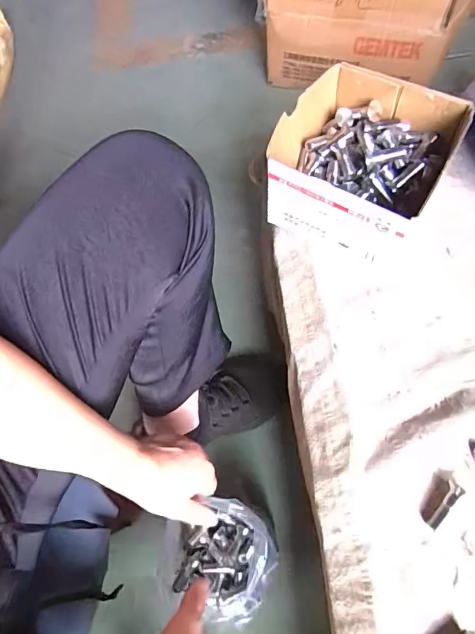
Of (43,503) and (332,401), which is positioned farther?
(43,503)

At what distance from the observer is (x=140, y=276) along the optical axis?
366 millimetres

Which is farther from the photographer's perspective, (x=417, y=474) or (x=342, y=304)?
(x=342, y=304)

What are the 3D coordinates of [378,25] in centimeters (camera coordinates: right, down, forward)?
(27.8, -57.5, 82.3)

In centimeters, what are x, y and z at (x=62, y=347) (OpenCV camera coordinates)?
(-15.0, 2.5, 37.6)

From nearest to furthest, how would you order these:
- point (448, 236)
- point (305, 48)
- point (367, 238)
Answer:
1. point (367, 238)
2. point (448, 236)
3. point (305, 48)

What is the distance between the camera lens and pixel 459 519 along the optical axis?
30.6 centimetres

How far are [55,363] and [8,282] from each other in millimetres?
79

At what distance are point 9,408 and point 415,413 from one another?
0.311 metres

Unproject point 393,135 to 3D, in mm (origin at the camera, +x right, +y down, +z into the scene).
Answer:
(143, -167, 388)

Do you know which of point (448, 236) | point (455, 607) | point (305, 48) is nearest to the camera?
point (455, 607)

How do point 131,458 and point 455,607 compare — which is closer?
point 455,607

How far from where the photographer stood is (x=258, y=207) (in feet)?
2.816

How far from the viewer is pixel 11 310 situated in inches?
14.60

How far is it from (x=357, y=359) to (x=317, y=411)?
0.055 m

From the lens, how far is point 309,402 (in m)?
0.362

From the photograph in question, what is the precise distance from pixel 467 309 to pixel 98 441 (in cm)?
33.8

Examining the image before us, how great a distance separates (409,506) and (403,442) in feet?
0.142

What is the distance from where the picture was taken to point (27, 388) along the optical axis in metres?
0.332

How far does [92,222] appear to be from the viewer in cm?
36.0

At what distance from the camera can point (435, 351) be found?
358 millimetres

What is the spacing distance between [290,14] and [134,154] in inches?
27.80

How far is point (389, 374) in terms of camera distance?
35.5 cm
